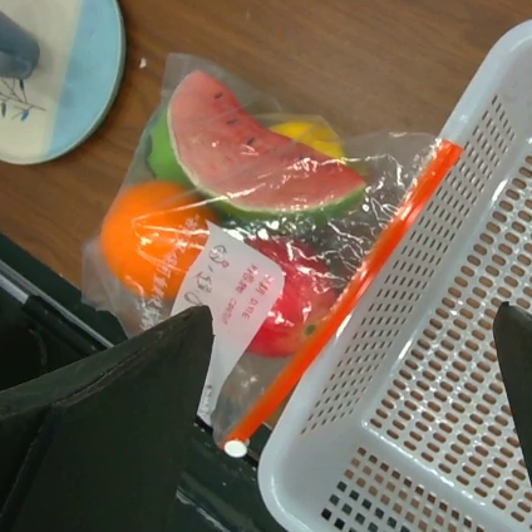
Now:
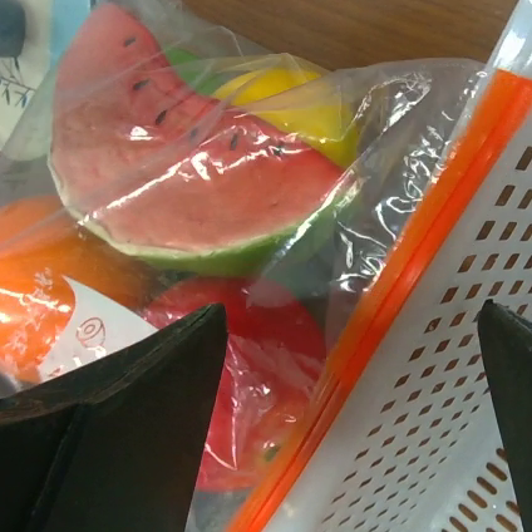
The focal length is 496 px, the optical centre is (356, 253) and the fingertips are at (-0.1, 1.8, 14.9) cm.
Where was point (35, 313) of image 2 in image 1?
[181, 243]
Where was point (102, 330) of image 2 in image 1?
[225, 252]
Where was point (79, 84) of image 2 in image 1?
[191, 117]
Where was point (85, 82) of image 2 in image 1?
[195, 116]
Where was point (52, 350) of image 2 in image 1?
[194, 263]
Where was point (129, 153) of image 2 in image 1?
[234, 158]
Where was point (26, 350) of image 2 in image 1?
[177, 263]
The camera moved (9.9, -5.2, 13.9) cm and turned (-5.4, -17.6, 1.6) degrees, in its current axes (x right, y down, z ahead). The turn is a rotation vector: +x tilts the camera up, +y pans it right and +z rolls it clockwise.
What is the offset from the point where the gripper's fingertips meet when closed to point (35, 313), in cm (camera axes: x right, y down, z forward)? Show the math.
In image 1: (181, 243)
Lens distortion: small
Corrected for the turn = (181, 243) rotated by (5.4, 17.6, -1.6) degrees = (339, 200)
Disparity in x = 339 - 35 = 304 px
Pixels from centre = 339 - 356 = -17 px
Depth = (focal length * move right - pixels from centre * move ahead) / disparity = (496 * 9.9 - (-17) * 13.9) / 304 = (4910.4 - (-236.3)) / 304 = 5146.7 / 304 = 16.9 cm
Right of the camera: about -11.1 cm
Down from the camera: about 2.0 cm
From the fingertips = (right, down, depth) - fingertips = (-11.1, 2.0, 16.9) - (-0.1, 1.8, 14.9) = (-11.0, 0.2, 2.0) cm
Between the fingers? no
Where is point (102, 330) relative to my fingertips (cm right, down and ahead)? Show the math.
In image 1: (225, 252)
Lens distortion: small
Corrected for the turn = (225, 252) rotated by (5.4, 17.6, -1.6) degrees = (380, 207)
Disparity in x = 380 - 102 = 278 px
Pixels from centre = 380 - 356 = 24 px
Depth = (focal length * move right - pixels from centre * move ahead) / disparity = (496 * 9.9 - 24 * 13.9) / 278 = (4910.4 - 333.6) / 278 = 4576.8 / 278 = 16.5 cm
Right of the camera: about -8.6 cm
Down from the camera: about 2.6 cm
From the fingertips = (right, down, depth) - fingertips = (-8.6, 2.6, 16.5) - (-0.1, 1.8, 14.9) = (-8.5, 0.8, 1.6) cm
Between the fingers? no
